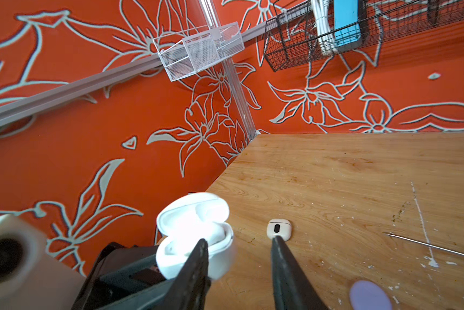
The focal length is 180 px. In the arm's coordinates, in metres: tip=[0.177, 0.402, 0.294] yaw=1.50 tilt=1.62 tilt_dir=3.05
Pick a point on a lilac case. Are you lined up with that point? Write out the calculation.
Lilac case: pixel (370, 294)
Spot straight below the gripper: below the picture
Offset right in the picture ≈ 0.090 m
Offset up in the picture ≈ 0.086 m
Picture right, in the arm's axes = (cos(yaw), sin(yaw)) = (cos(1.50), sin(1.50)) = (0.071, 0.997)
Picture up, in the arm's axes = (-sin(yaw), cos(yaw)) = (-0.997, 0.071)
Move = offset right × picture right + offset up × picture up = 0.090 × (0.071, 0.997) + 0.086 × (-0.997, 0.071) = (-0.079, 0.096) m
New position = tip + move = (0.177, 0.402) + (-0.079, 0.096) = (0.098, 0.498) m
Length of the move = √((-0.079)² + 0.096²) = 0.124 m
Lined up (within 0.02 m)? 0.124 ≥ 0.02, so no
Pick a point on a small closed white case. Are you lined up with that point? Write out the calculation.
Small closed white case: pixel (279, 228)
Spot straight below the gripper: below the picture
Offset right in the picture ≈ -0.013 m
Offset up in the picture ≈ 0.221 m
Picture right, in the arm's axes = (cos(yaw), sin(yaw)) = (cos(1.50), sin(1.50)) = (0.071, 0.997)
Picture up, in the arm's axes = (-sin(yaw), cos(yaw)) = (-0.997, 0.071)
Move = offset right × picture right + offset up × picture up = -0.013 × (0.071, 0.997) + 0.221 × (-0.997, 0.071) = (-0.221, 0.003) m
New position = tip + move = (0.177, 0.402) + (-0.221, 0.003) = (-0.044, 0.405) m
Length of the move = √((-0.221)² + 0.003²) = 0.221 m
Lined up (within 0.02 m)? 0.221 ≥ 0.02, so no
